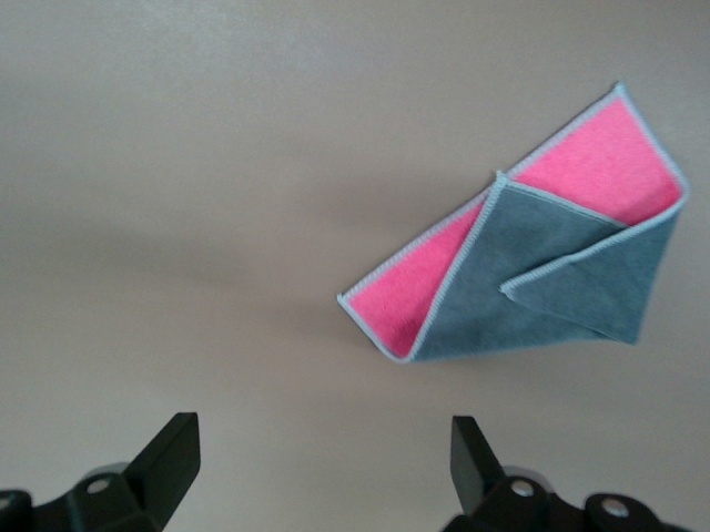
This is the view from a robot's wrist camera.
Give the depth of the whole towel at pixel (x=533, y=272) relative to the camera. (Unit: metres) 0.305
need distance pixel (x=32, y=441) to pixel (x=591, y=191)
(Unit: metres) 0.506
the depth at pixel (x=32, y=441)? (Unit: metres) 0.379
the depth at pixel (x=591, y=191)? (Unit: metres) 0.298
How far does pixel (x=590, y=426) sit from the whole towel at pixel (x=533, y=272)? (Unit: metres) 0.161
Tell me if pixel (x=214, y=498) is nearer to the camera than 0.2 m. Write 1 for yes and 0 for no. 0
